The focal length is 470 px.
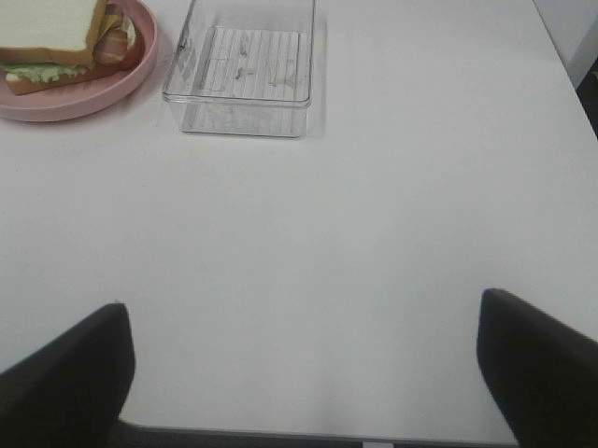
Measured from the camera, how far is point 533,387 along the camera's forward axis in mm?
97

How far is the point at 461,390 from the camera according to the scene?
0.317 m

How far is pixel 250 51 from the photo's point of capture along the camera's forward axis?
0.525 m

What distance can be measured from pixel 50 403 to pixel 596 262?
0.406 metres

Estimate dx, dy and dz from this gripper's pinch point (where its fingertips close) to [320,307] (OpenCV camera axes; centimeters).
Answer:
(1.6, 4.3, 22.8)

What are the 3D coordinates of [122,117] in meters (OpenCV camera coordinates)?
(-0.172, -0.089, 0.460)

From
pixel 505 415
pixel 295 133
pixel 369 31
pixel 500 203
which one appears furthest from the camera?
pixel 369 31

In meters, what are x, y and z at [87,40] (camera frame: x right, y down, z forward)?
(-0.208, -0.165, 0.465)

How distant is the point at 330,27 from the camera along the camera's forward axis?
55.2cm

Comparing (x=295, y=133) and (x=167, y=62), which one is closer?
(x=295, y=133)

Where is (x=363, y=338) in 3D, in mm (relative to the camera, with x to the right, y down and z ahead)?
(46, 94, 336)

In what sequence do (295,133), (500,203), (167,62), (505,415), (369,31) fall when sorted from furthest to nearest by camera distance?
(369,31) → (167,62) → (295,133) → (500,203) → (505,415)

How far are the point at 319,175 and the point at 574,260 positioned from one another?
0.718ft

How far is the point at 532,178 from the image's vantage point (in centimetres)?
42.5

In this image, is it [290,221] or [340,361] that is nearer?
[340,361]

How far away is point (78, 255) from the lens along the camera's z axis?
0.370m

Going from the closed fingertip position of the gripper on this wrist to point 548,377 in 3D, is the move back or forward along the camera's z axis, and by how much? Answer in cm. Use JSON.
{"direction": "back", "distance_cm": 2.9}

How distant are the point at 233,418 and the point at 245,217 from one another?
0.156 metres

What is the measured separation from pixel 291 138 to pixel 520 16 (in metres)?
0.344

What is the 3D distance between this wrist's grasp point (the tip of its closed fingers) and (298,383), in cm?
21.6

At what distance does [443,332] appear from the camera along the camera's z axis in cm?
34.0

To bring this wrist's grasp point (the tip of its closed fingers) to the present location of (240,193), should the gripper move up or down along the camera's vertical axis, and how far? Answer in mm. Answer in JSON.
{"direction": "up", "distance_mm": 44}

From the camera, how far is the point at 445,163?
0.433 meters

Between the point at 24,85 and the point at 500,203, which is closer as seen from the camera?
the point at 500,203

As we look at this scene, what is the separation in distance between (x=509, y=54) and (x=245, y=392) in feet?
1.492

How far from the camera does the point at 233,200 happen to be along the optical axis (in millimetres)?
405

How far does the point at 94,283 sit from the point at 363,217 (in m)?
0.219
